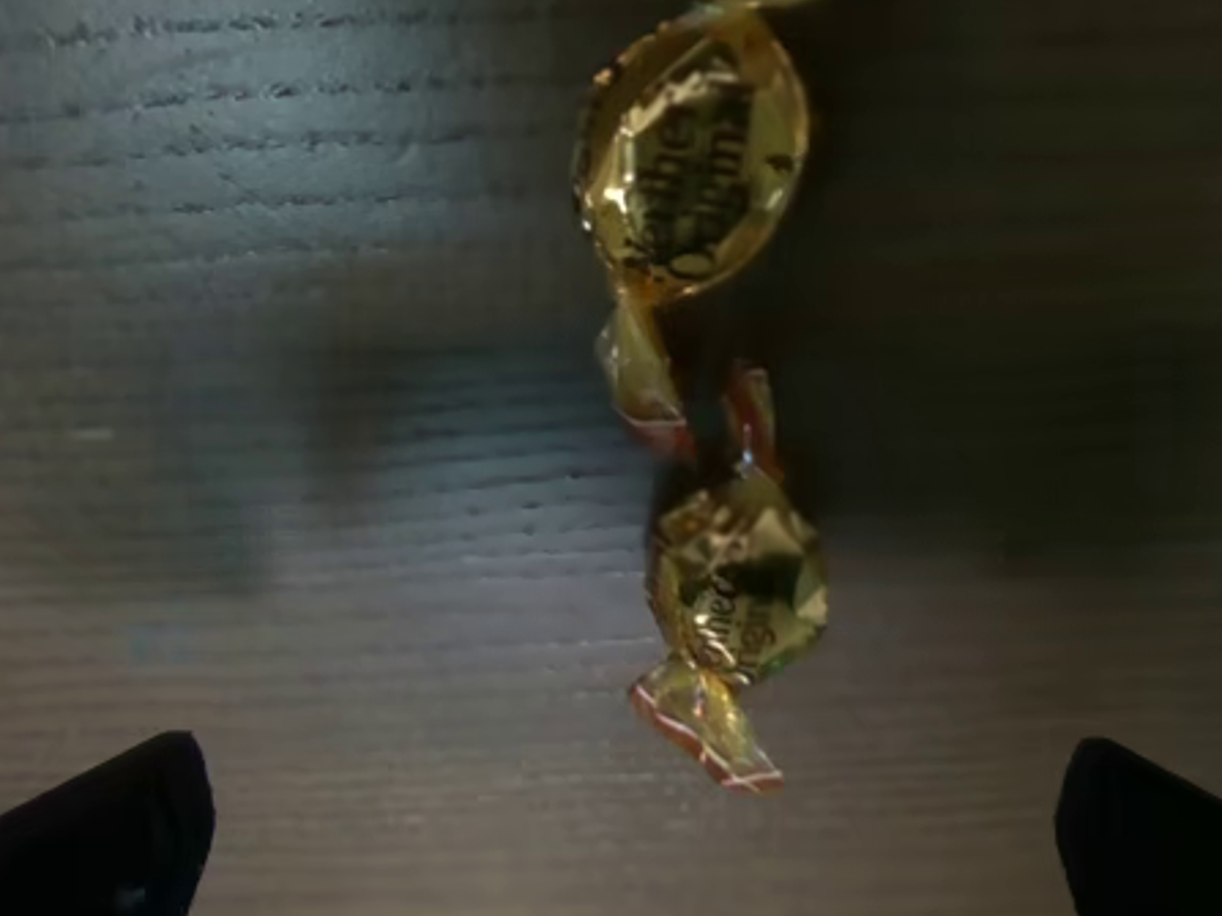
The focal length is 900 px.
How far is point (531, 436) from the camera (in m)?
0.111
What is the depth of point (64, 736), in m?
0.130
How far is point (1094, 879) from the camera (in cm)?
9.2
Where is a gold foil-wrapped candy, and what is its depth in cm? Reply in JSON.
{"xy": [736, 572], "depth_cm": 10.4}
